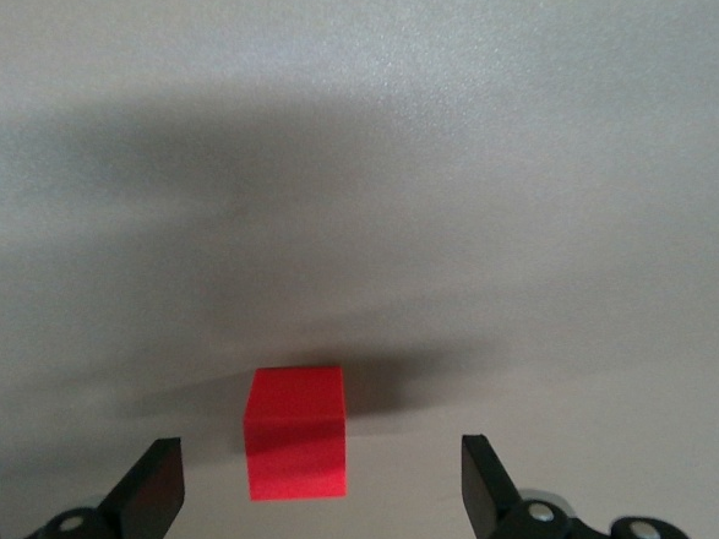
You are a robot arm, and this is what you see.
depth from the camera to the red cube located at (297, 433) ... 163 mm
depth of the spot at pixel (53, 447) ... 194 mm
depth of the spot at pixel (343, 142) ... 166 mm
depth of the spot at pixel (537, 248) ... 183 mm
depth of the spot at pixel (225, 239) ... 173 mm
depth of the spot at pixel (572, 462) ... 216 mm
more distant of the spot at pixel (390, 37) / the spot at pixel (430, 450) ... the spot at pixel (430, 450)
